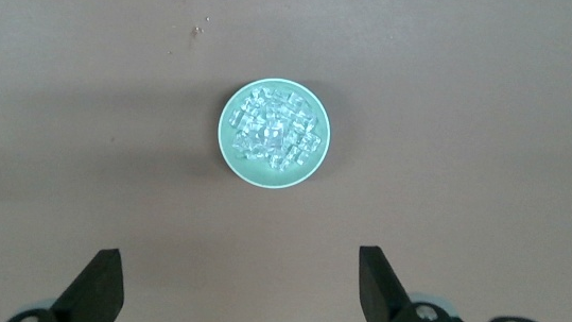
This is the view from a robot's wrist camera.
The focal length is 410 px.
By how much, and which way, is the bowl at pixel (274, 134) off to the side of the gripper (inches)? right: 0.9
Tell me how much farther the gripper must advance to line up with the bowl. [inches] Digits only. 13.9
